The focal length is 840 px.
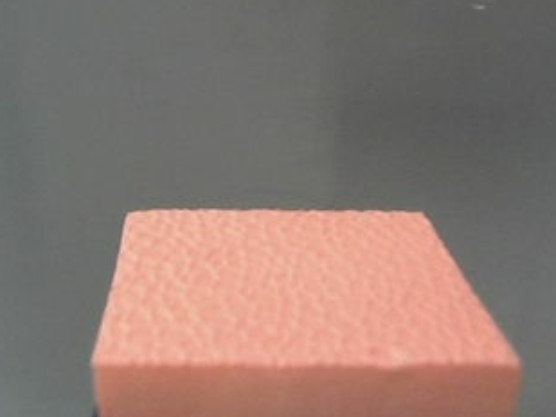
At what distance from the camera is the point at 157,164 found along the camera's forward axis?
0.918 ft

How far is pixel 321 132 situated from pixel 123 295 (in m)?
0.16

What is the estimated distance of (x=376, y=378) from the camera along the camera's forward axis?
0.396 feet

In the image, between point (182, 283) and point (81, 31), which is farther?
point (81, 31)

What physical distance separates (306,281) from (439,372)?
27 millimetres

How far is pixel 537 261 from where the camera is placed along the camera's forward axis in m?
0.29

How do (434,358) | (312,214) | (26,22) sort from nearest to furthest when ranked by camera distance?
1. (434,358)
2. (312,214)
3. (26,22)

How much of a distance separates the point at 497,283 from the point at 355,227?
5.75 inches

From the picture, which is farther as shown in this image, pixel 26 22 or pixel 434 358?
pixel 26 22

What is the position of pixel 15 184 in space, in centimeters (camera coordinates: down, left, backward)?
(-0.8, 8.9, -27.9)

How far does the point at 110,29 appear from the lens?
0.27 meters

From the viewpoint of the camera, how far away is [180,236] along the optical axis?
0.15 meters

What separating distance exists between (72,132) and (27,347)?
76 mm

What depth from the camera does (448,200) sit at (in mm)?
285

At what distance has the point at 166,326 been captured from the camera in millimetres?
126

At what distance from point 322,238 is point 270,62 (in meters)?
0.14

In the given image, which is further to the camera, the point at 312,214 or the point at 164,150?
the point at 164,150

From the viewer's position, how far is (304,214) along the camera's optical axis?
16.0cm

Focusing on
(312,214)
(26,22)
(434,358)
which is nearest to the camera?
(434,358)

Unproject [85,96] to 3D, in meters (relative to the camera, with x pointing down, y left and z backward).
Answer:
(-0.038, 0.065, -0.276)

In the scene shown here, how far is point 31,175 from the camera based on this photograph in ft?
0.92

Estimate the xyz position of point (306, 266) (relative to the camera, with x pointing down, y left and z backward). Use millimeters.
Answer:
(10, -5, -143)

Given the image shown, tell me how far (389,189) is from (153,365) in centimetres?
17.6
